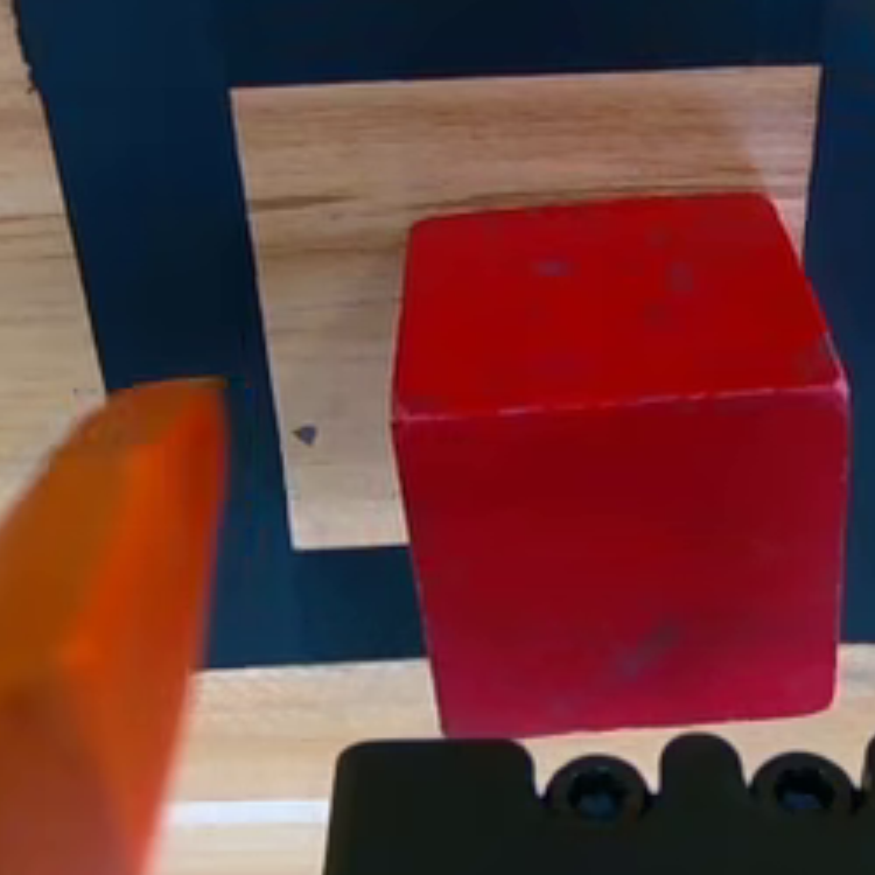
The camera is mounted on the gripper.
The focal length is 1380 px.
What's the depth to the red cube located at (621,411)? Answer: 4.4 in
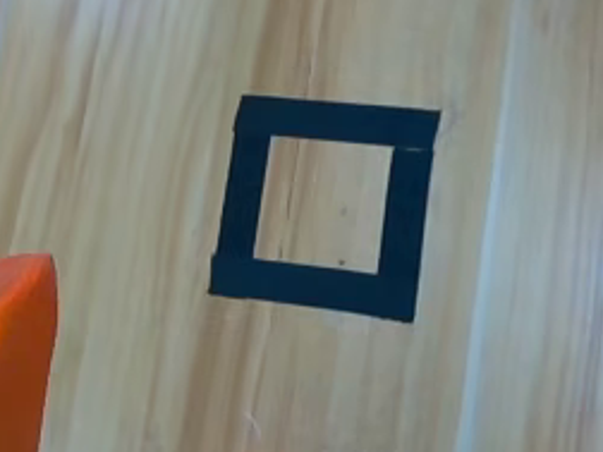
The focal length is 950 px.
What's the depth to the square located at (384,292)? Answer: 17.5 in
